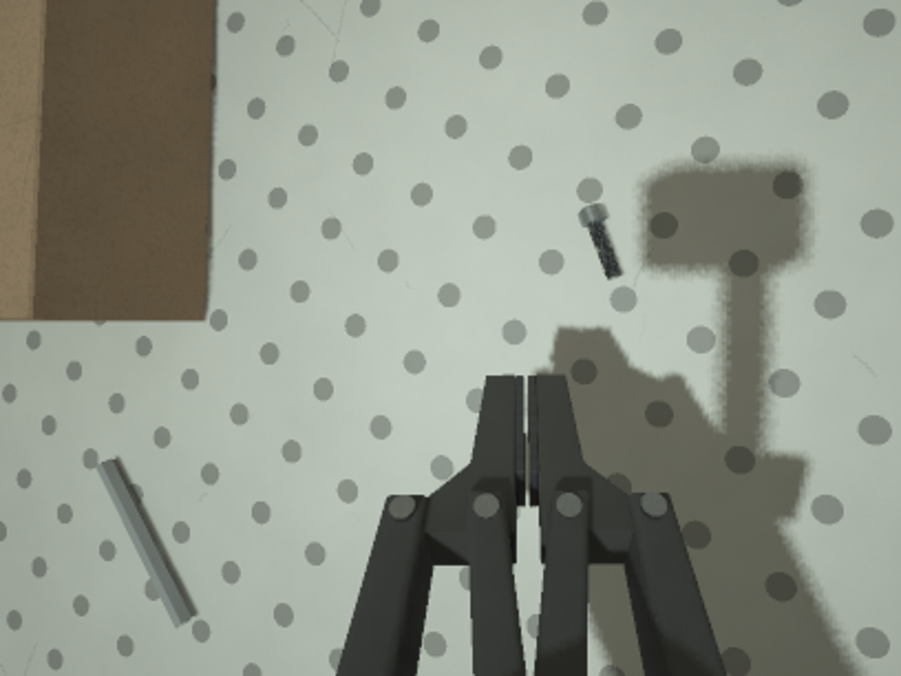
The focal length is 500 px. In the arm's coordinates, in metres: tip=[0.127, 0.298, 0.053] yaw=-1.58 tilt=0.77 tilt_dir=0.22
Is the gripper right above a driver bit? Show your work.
Driver bit: pixel (146, 544)
Spot straight below the gripper: (561, 372)
Gap right in the picture ≈ -0.176 m
Gap up in the picture ≈ -0.073 m
Picture right, in the arm's axes = (cos(yaw), sin(yaw)) = (cos(-1.58), sin(-1.58)) = (-0.009, -1.000)
Picture up, in the arm's axes = (-sin(yaw), cos(yaw)) = (1.000, -0.009)
Move = gap right × picture right + gap up × picture up = -0.176 × (-0.009, -1.000) + (-0.073) × (1.000, -0.009) = (-0.071, 0.177) m
Goal = tip + move = (0.127, 0.298) + (-0.071, 0.177) = (0.056, 0.475) m
Length of the move = √((-0.071)² + 0.177²) = 0.191 m
Lined up (within 0.02 m)? 0.191 ≥ 0.02, so no
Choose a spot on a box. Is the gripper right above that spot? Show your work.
Box: pixel (51, 20)
Spot straight below the gripper: (561, 372)
Gap right in the picture ≈ -0.152 m
Gap up in the picture ≈ 0.116 m
Picture right, in the arm's axes = (cos(yaw), sin(yaw)) = (cos(-1.58), sin(-1.58)) = (-0.009, -1.000)
Picture up, in the arm's axes = (-sin(yaw), cos(yaw)) = (1.000, -0.009)
Move = gap right × picture right + gap up × picture up = -0.152 × (-0.009, -1.000) + 0.116 × (1.000, -0.009) = (0.117, 0.151) m
Goal = tip + move = (0.127, 0.298) + (0.117, 0.151) = (0.244, 0.449) m
Length of the move = √(0.117² + 0.151²) = 0.191 m
Lined up (within 0.02 m)? 0.191 ≥ 0.02, so no
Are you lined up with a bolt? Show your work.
Bolt: pixel (599, 237)
Spot straight below the gripper: (561, 372)
Gap right in the picture ≈ 0.015 m
Gap up in the picture ≈ 0.046 m
Picture right, in the arm's axes = (cos(yaw), sin(yaw)) = (cos(-1.58), sin(-1.58)) = (-0.009, -1.000)
Picture up, in the arm's axes = (-sin(yaw), cos(yaw)) = (1.000, -0.009)
Move = gap right × picture right + gap up × picture up = 0.015 × (-0.009, -1.000) + 0.046 × (1.000, -0.009) = (0.046, -0.015) m
Goal = tip + move = (0.127, 0.298) + (0.046, -0.015) = (0.173, 0.283) m
Length of the move = √(0.046² + (-0.015)²) = 0.048 m
Lined up (within 0.02 m)? 0.048 ≥ 0.02, so no
